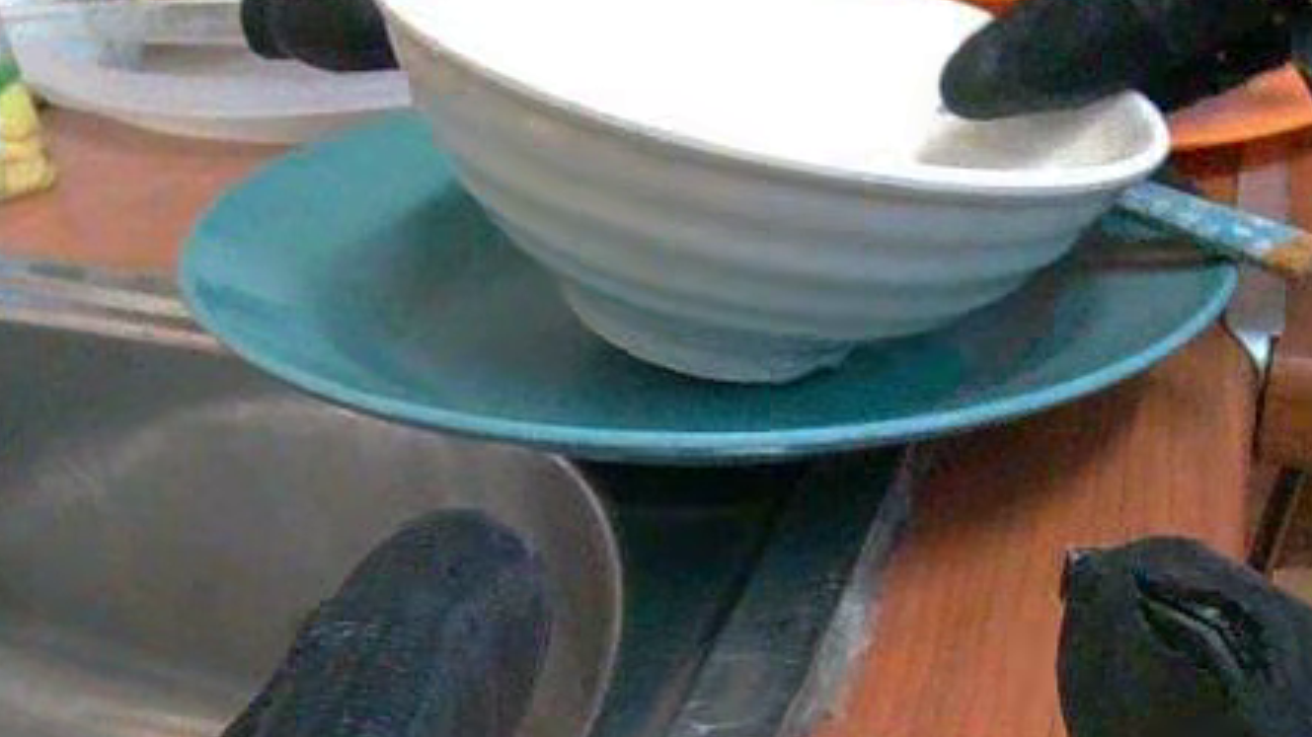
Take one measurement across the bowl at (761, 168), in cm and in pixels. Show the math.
Physical size ≈ 12.2 cm
Edge pixels: (407, 74), (1068, 251)
Apparent size = sqrt((1068 - 407)^2 + (251 - 74)^2) = 684 px
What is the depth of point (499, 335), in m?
0.276
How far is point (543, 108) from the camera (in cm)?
18.5
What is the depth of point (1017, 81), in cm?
26.2
